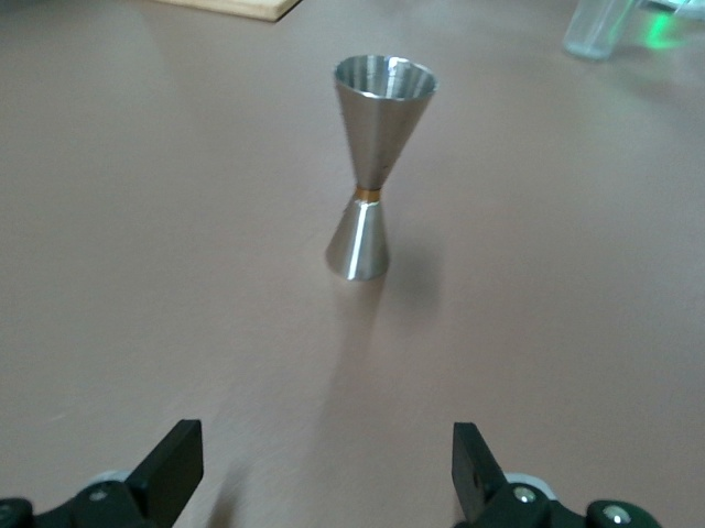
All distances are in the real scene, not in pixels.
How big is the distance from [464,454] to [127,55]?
1.680 ft

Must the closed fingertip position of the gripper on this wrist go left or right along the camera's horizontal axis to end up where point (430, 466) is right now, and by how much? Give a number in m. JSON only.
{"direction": "right", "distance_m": 0.042}

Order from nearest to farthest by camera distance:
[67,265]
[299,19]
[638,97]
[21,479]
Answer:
1. [21,479]
2. [67,265]
3. [638,97]
4. [299,19]

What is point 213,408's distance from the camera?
192 mm

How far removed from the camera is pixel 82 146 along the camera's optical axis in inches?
12.77

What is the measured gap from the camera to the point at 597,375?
228 mm

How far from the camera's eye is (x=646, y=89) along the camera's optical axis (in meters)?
0.560

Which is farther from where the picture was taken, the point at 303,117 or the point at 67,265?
the point at 303,117

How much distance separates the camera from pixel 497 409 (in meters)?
0.207

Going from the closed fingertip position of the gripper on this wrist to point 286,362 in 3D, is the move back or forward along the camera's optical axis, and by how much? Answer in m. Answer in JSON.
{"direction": "forward", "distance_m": 0.049}

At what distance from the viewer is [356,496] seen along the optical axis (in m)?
0.173

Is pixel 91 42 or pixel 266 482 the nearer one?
pixel 266 482

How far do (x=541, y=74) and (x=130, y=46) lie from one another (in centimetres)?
50.2

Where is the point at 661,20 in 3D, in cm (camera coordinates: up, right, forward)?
(49.8, 61.1, 85.0)

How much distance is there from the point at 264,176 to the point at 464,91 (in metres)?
0.283

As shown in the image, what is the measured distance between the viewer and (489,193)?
34.3 centimetres

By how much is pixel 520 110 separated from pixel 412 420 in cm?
39.4

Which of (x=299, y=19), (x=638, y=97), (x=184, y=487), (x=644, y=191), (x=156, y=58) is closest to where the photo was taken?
(x=184, y=487)

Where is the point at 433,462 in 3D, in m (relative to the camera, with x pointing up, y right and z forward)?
(-0.085, 0.034, 0.186)

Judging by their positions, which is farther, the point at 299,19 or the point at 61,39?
the point at 299,19

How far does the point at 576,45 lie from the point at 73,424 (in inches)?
29.20

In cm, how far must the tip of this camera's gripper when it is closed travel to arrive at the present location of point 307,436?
2.9

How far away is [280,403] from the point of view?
19.7cm

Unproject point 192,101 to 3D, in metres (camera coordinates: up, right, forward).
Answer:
(0.155, -0.153, 0.395)

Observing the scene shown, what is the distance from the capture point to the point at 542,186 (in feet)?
1.179

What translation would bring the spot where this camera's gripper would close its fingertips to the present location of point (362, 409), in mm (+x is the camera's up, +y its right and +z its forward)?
(-4, 13, 36)

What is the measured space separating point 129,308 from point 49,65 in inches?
13.45
